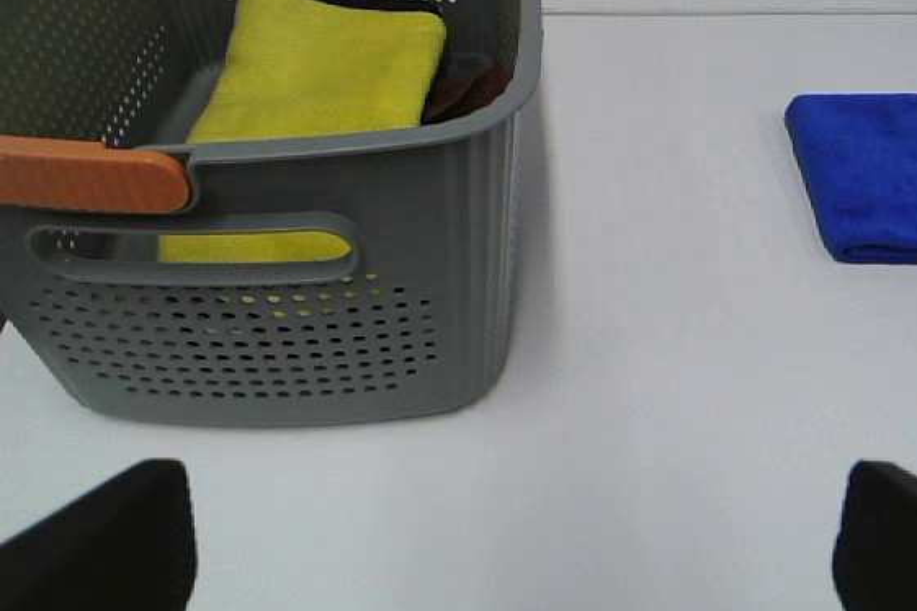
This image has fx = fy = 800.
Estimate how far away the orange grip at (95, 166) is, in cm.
25.5
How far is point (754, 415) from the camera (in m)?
0.406
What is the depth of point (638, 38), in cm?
62.7
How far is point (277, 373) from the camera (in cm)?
35.7
